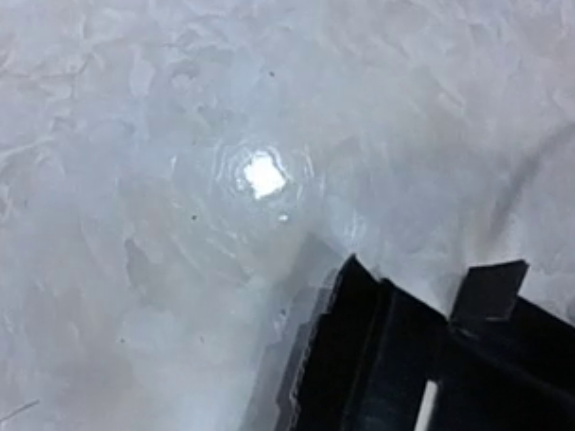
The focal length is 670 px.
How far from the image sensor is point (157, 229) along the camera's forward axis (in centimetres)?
19.9

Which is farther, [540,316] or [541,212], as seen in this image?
[541,212]

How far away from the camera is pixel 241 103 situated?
0.732ft

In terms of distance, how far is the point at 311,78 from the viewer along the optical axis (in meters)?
0.24

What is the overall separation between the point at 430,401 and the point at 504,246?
77 millimetres

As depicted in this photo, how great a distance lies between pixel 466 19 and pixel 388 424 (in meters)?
0.18

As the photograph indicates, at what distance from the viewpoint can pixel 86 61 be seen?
20.2cm

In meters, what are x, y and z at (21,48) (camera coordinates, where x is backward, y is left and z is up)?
(-0.194, 0.083, 0.052)

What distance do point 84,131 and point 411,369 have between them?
12.8cm

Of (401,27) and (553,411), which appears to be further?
(401,27)

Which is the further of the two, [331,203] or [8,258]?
[331,203]

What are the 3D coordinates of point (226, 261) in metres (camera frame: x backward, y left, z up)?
(-0.205, 0.019, -0.014)

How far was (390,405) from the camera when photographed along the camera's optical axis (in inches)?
8.04

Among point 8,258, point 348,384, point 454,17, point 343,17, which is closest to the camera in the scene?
point 8,258

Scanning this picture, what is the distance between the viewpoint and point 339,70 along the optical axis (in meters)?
0.24

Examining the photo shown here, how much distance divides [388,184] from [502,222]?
56mm

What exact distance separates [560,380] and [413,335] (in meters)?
0.08

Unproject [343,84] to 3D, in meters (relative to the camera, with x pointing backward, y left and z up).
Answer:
(-0.245, -0.020, 0.049)

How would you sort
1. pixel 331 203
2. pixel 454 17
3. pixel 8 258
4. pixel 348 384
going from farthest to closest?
pixel 454 17
pixel 331 203
pixel 348 384
pixel 8 258

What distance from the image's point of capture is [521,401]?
23.4 centimetres

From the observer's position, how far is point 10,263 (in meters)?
0.18

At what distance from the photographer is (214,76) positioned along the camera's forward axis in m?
0.22

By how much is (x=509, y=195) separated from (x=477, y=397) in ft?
0.29
